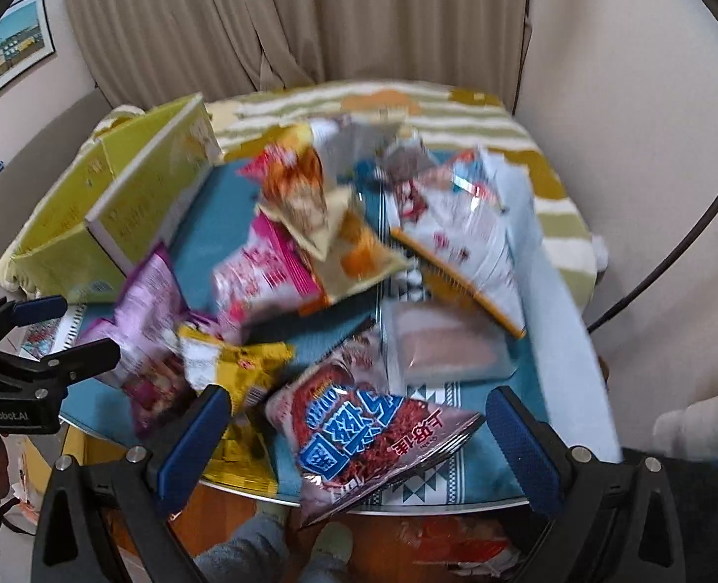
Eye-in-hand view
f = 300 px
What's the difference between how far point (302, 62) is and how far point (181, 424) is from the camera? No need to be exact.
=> 0.97 m
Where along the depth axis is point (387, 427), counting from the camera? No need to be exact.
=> 0.14 m
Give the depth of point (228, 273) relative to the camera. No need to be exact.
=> 0.23 m
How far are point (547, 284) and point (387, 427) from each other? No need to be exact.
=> 0.17 m
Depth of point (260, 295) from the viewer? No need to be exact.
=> 0.21 m
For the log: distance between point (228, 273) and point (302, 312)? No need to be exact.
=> 0.07 m
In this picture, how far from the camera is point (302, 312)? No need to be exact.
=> 0.23 m
